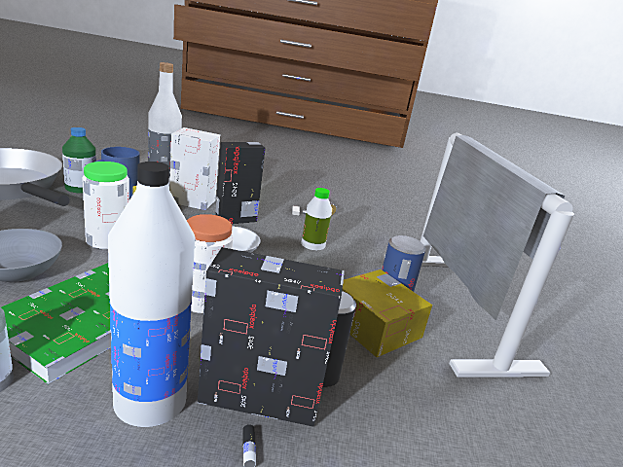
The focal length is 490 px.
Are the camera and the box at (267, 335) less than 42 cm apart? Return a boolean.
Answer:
False
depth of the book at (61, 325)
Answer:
Approximately 68.0 cm.
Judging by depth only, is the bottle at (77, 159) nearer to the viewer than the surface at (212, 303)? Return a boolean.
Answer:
False
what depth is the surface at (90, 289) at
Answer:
Approximately 76.4 cm.
